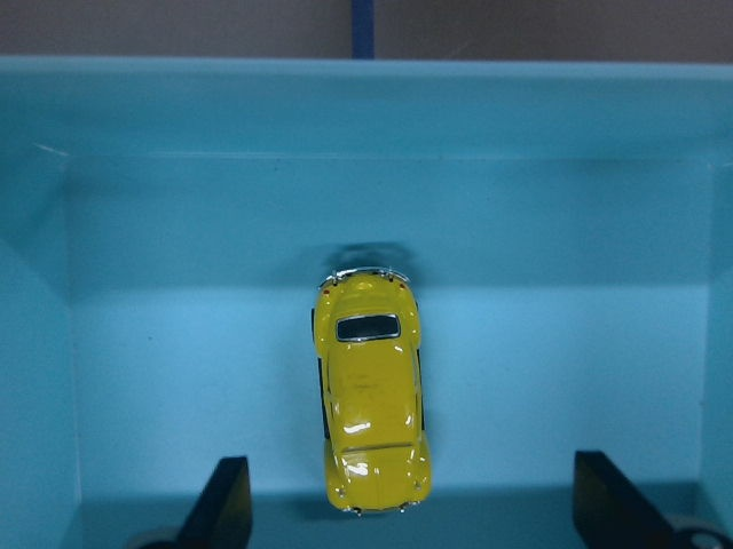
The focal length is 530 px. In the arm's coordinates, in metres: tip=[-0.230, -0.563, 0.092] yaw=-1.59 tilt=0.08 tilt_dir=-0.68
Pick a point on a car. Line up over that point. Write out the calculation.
Car: pixel (368, 422)
Going straight down, the gripper lands at: (393, 417)
Gap right in the picture ≈ -0.011 m
Gap up in the picture ≈ -0.001 m
Picture right, in the arm's axes = (cos(yaw), sin(yaw)) = (cos(-1.59), sin(-1.59)) = (-0.019, -1.000)
Picture up, in the arm's axes = (-sin(yaw), cos(yaw)) = (1.000, -0.019)
Move = gap right * picture right + gap up * picture up = -0.011 * (-0.019, -1.000) + (-0.001) * (1.000, -0.019) = (-0.001, 0.011) m
Target = tip + move = (-0.230, -0.563) + (-0.001, 0.011) = (-0.231, -0.552) m
Distance to move = sqrt((-0.001)^2 + 0.011^2) = 0.011 m
Already lined up (within 0.02 m)? 0.011 < 0.02, so yes
